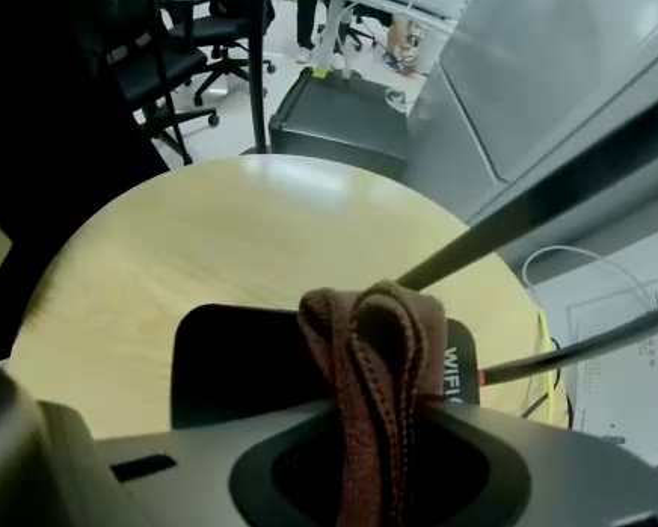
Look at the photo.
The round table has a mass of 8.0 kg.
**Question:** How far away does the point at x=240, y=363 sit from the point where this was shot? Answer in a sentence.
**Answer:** It's 123 mm away.

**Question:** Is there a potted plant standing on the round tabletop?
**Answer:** No, there isn't.

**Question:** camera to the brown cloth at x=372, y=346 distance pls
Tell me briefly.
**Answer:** 89 mm or so.

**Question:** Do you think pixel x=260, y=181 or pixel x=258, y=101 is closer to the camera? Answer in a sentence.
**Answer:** Pretty sure it's pixel x=260, y=181.

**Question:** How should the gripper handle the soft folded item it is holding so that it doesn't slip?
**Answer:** Pinch it firmly through several layers of fabric and lift it slowly.

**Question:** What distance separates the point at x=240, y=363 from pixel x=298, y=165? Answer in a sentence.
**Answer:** I get 179 mm.

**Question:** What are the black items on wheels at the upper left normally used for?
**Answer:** Sitting on

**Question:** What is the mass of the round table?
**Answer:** The round table has a mass of 8.0 kg.

